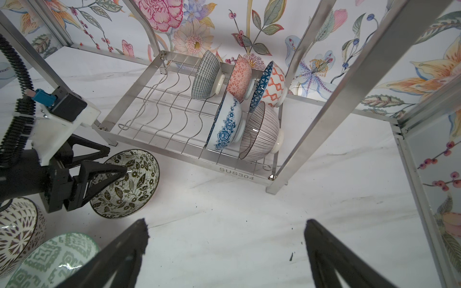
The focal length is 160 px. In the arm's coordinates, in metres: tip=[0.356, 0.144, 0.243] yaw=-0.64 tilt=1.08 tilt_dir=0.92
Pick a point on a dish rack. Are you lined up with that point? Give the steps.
Dish rack: at (234, 171)
Where the gripper would land if lowered vertically: (220, 246)
Gap right in the picture ≈ 0.024 m
Gap up in the picture ≈ 0.105 m
Picture right, in the arm's axes = (cos(yaw), sin(yaw)) = (cos(-0.64), sin(-0.64)) = (0.802, -0.597)
Picture up, in the arm's axes = (-sin(yaw), cos(yaw)) = (0.597, 0.802)
Move = gap right * picture right + gap up * picture up = 0.024 * (0.802, -0.597) + 0.105 * (0.597, 0.802) = (0.082, 0.070) m
Target = tip + move = (0.356, 0.144) + (0.082, 0.070) = (0.438, 0.214) m
Distance to move = sqrt(0.082^2 + 0.070^2) = 0.108 m
Lined up (within 0.02 m)? 0.108 >= 0.02, so no
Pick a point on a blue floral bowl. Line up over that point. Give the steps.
Blue floral bowl: at (227, 127)
Where the gripper would land if lowered vertically: (220, 246)
Gap right in the picture ≈ 0.009 m
Gap up in the picture ≈ 0.157 m
Picture right, in the arm's axes = (cos(yaw), sin(yaw)) = (cos(-0.64), sin(-0.64)) = (0.802, -0.597)
Picture up, in the arm's axes = (-sin(yaw), cos(yaw)) = (0.597, 0.802)
Move = gap right * picture right + gap up * picture up = 0.009 * (0.802, -0.597) + 0.157 * (0.597, 0.802) = (0.101, 0.121) m
Target = tip + move = (0.356, 0.144) + (0.101, 0.121) = (0.457, 0.265) m
Distance to move = sqrt(0.101^2 + 0.121^2) = 0.158 m
Lined up already (within 0.02 m)? 0.158 >= 0.02, so no
